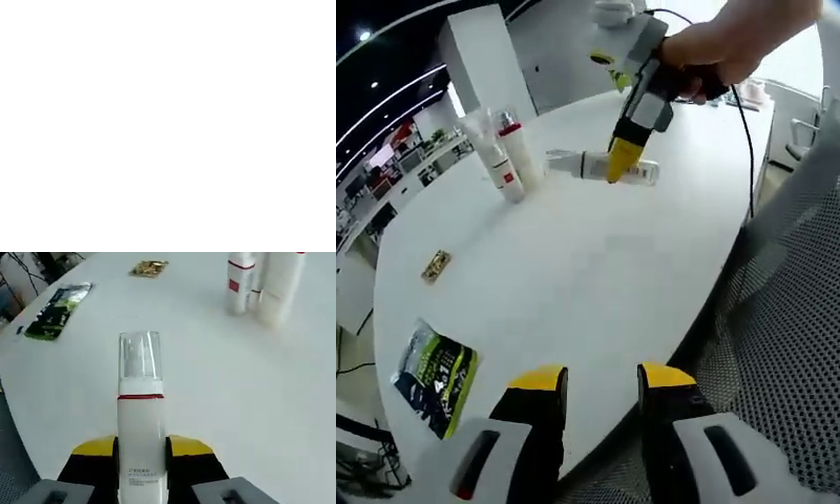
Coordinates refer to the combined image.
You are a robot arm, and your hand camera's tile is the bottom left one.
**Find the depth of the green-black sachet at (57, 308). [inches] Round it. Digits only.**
12

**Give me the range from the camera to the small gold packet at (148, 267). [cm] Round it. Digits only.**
33

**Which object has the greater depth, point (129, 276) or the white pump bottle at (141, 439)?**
point (129, 276)

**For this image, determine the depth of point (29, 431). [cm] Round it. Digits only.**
20

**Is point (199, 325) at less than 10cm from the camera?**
no

